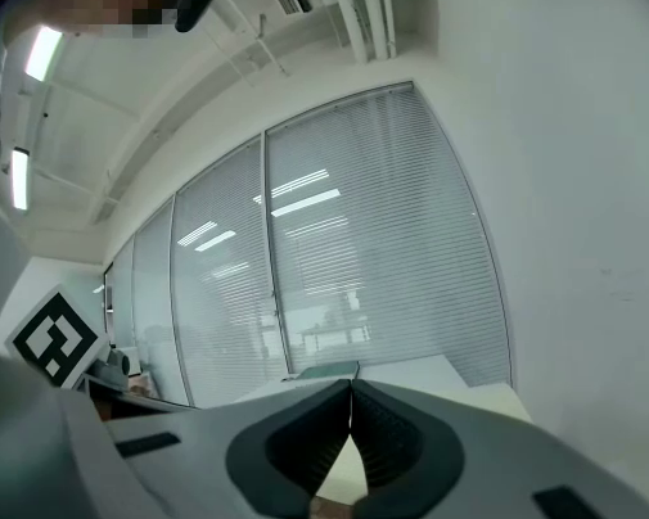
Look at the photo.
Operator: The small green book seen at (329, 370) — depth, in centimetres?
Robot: about 75.7 cm
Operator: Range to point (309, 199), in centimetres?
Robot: about 107.5 cm
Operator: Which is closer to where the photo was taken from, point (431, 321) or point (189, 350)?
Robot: point (431, 321)
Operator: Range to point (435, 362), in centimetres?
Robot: about 62.0 cm
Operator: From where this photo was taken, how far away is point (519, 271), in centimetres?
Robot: about 57.9 cm
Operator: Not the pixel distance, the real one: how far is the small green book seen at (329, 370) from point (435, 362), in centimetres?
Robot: about 44.1 cm
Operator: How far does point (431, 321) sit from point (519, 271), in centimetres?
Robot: about 45.0 cm
